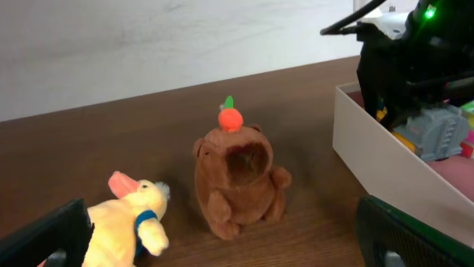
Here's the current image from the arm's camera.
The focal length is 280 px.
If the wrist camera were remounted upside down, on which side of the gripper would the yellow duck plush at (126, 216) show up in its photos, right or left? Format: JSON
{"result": "right"}
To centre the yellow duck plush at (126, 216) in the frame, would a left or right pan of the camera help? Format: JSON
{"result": "left"}
